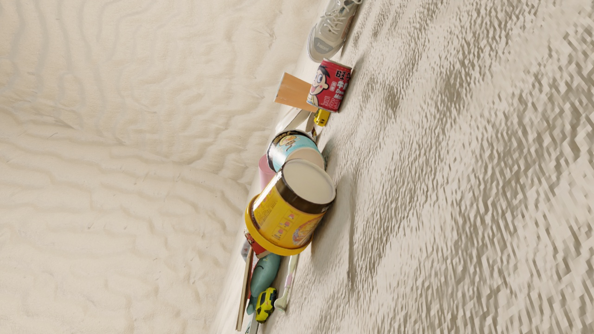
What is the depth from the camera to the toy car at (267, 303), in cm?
86.2
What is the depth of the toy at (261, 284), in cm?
92.3
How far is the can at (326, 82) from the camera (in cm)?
84.1
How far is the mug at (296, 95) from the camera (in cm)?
105.5
